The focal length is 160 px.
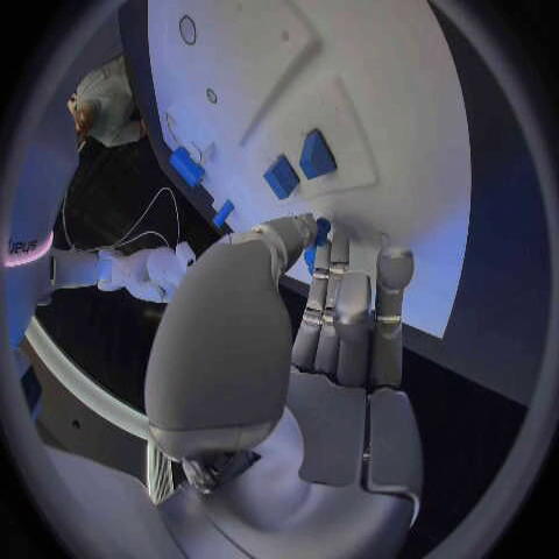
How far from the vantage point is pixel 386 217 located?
9.4 cm

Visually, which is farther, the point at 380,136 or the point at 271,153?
the point at 271,153

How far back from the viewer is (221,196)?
272 mm

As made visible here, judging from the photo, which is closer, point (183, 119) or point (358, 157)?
point (358, 157)

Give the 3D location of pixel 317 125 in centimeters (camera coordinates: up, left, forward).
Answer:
(7.0, -2.0, 7.2)

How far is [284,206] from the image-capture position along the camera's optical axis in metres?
0.167

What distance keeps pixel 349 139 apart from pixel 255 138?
0.084m

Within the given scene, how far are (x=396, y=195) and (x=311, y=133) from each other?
0.196 ft

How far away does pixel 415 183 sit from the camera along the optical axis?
0.063 metres

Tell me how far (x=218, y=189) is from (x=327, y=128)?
0.246 m

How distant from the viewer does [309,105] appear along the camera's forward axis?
0.066 m

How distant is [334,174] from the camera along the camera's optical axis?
0.091m

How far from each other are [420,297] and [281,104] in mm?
177

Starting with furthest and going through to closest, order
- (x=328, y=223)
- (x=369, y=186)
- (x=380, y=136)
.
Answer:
1. (x=328, y=223)
2. (x=369, y=186)
3. (x=380, y=136)

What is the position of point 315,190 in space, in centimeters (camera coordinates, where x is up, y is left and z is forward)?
(5.6, -2.5, 11.3)

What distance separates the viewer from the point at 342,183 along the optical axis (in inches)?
3.66

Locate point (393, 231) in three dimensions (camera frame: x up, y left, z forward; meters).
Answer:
(0.029, -0.082, 0.098)

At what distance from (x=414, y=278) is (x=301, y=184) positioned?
120mm

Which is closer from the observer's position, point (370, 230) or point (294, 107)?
point (294, 107)

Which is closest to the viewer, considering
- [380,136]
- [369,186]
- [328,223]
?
[380,136]

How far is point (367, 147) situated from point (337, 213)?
0.194 ft

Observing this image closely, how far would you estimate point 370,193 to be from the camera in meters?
0.090

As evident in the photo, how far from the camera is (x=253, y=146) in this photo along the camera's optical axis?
4.87 inches
